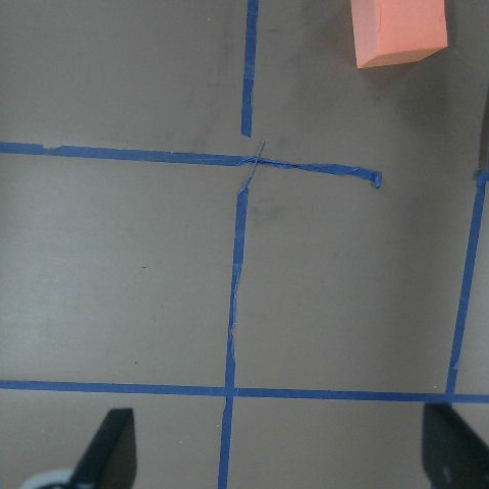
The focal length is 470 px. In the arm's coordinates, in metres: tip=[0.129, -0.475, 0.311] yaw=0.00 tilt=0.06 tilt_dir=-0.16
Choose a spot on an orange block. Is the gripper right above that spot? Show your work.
Orange block: at (395, 31)
Going straight down, the gripper lands at: (236, 268)
Offset right in the picture ≈ 0.131 m
Offset up in the picture ≈ 0.205 m
Picture right, in the arm's axes = (cos(yaw), sin(yaw)) = (cos(0.00), sin(0.00)) = (1.000, 0.000)
Picture up, in the arm's axes = (-sin(yaw), cos(yaw)) = (0.000, 1.000)
Move = offset right × picture right + offset up × picture up = 0.131 × (1.000, 0.000) + 0.205 × (0.000, 1.000) = (0.131, 0.205) m
New position = tip + move = (0.129, -0.475) + (0.131, 0.205) = (0.260, -0.270) m
Length of the move = √(0.131² + 0.205²) = 0.243 m
Lined up (within 0.02 m)? 0.243 ≥ 0.02, so no
